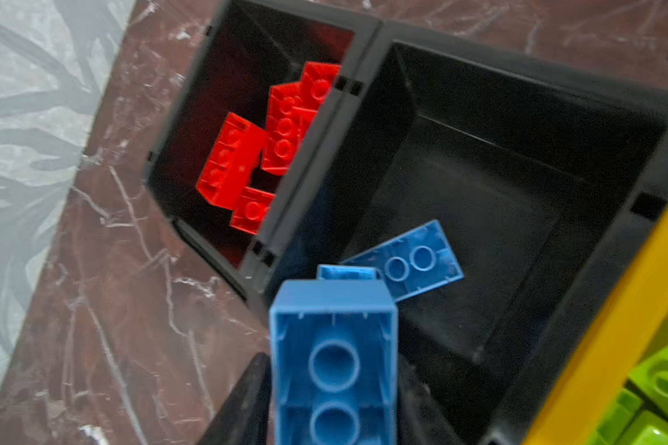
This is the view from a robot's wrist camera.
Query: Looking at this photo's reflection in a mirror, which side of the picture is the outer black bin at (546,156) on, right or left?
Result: Left.
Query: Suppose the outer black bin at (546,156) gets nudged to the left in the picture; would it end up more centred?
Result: Yes.
